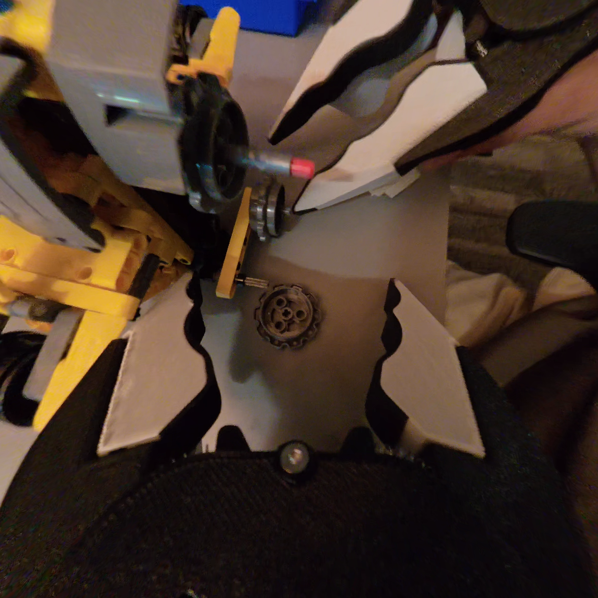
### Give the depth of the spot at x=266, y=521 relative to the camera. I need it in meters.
0.043 meters

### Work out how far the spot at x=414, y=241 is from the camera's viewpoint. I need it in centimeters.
17.1 centimeters

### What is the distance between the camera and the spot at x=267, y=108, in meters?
0.206 meters

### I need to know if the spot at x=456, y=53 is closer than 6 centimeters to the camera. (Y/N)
N

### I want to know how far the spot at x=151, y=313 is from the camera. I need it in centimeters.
9.8 centimeters

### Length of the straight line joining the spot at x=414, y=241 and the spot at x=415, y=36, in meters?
0.103 meters

